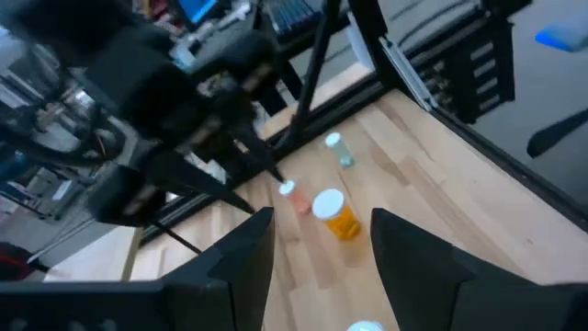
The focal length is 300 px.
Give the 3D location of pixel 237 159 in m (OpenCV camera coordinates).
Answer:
(-0.122, -0.018, 0.616)

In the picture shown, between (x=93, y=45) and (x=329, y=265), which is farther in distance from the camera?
(x=329, y=265)

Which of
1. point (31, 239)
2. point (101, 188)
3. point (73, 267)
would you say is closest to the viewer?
point (101, 188)

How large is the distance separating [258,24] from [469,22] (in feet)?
2.318

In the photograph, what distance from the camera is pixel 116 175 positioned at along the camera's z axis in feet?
0.694

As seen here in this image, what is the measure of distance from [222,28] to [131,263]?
2.909ft

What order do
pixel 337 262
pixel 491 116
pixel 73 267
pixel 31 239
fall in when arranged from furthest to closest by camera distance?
1. pixel 31 239
2. pixel 491 116
3. pixel 73 267
4. pixel 337 262

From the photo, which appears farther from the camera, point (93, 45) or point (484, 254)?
point (484, 254)

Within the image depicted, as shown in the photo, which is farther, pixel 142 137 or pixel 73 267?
pixel 73 267

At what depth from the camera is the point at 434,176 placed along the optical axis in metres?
0.405

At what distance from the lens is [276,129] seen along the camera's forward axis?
2.272ft

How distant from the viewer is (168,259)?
1.928 feet

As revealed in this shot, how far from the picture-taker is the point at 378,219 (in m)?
0.097

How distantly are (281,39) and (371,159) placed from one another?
55.3cm

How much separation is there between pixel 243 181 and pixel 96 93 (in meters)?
0.452

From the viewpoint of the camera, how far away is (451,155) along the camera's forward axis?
41.3 centimetres

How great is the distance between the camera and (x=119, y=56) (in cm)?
17.8

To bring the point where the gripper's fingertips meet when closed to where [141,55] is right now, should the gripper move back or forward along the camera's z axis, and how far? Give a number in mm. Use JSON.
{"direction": "forward", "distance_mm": 73}

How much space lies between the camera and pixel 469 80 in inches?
23.30

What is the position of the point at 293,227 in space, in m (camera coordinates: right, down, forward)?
(-0.005, 0.094, 0.476)

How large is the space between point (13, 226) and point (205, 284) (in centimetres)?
552.1

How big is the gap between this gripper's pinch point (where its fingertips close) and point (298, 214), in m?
0.384

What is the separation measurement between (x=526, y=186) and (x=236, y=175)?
483 millimetres

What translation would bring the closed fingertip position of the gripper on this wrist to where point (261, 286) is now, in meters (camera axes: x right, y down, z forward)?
(-0.020, 0.014, -0.026)

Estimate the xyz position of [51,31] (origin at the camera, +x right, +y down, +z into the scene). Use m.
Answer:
(-0.154, -0.086, 0.186)

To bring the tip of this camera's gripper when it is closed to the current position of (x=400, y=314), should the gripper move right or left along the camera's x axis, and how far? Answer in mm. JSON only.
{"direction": "right", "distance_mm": 19}

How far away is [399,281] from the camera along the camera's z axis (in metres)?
0.083
